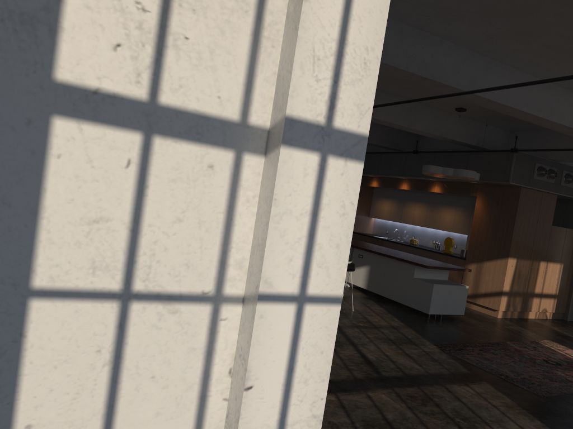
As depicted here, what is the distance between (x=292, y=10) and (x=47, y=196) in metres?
1.15

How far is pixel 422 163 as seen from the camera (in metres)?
11.8

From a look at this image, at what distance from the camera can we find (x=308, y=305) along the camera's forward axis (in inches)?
81.9

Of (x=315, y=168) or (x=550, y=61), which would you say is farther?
(x=550, y=61)

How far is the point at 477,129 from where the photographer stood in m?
10.5

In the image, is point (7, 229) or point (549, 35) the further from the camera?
point (549, 35)

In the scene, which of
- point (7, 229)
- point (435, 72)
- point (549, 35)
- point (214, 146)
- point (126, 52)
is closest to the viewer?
point (7, 229)

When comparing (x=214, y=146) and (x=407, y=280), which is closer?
(x=214, y=146)

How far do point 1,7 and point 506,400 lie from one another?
553 cm

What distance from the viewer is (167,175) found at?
1860mm

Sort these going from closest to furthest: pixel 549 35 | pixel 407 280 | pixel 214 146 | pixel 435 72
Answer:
1. pixel 214 146
2. pixel 549 35
3. pixel 435 72
4. pixel 407 280

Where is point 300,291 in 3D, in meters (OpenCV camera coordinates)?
(-0.03, 0.27, 2.05)

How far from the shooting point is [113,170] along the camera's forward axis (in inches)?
69.5

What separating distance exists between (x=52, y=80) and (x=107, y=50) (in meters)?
0.21

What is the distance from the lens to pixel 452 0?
489cm

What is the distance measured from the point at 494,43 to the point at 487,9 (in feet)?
3.20

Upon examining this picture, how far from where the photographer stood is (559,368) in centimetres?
693

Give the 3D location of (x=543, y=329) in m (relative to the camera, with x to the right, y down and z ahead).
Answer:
(4.61, 2.03, 9.67)

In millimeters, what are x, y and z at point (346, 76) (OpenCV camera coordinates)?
(159, -612, 2031)

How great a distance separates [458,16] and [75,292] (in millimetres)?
4895

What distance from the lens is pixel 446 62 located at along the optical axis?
605cm

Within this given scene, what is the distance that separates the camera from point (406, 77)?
6.07 metres

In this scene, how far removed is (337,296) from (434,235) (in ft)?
36.8
